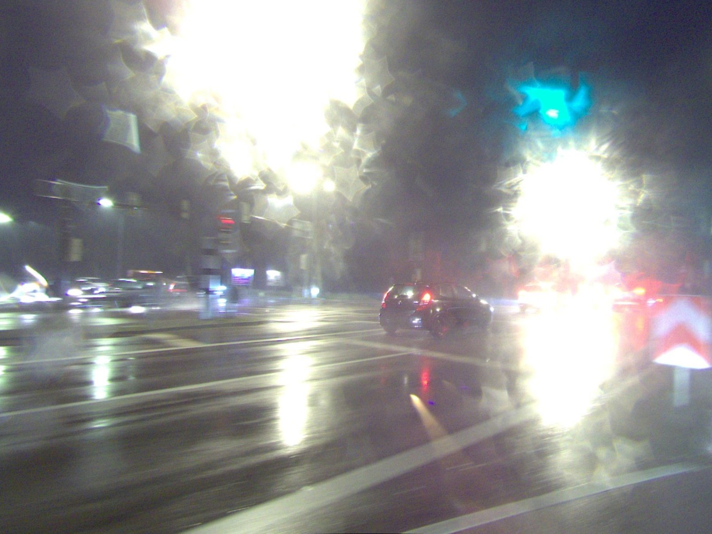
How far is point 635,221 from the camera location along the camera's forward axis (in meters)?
5.07

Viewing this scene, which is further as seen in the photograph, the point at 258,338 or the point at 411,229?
the point at 411,229

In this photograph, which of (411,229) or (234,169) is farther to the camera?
(411,229)

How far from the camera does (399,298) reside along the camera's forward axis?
10750 mm

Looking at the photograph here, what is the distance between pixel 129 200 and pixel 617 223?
87.3 ft

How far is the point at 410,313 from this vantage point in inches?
420

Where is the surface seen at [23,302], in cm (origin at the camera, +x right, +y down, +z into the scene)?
(-1593, 165, 2163)

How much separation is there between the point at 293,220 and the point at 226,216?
67.8 feet

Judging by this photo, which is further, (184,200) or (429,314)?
(184,200)

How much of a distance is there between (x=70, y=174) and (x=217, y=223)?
13.7 metres

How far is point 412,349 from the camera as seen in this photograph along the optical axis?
8.86 metres

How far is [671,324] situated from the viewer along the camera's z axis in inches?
189

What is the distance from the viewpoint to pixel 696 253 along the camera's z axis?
29315 mm

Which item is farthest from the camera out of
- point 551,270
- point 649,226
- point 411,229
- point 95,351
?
point 411,229

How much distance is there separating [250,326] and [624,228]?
398 inches

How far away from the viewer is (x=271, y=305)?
22535mm

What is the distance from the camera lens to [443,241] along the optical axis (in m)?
10.6

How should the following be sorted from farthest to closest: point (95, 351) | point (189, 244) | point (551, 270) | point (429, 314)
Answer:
point (189, 244) → point (551, 270) → point (429, 314) → point (95, 351)

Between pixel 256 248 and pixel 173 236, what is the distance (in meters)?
14.2

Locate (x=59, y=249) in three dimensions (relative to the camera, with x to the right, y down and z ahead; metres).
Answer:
(-15.17, -0.87, 23.07)

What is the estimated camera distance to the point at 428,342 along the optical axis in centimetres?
989

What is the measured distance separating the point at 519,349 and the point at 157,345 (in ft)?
24.4

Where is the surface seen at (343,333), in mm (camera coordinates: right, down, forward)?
(-318, 1640, 11263)
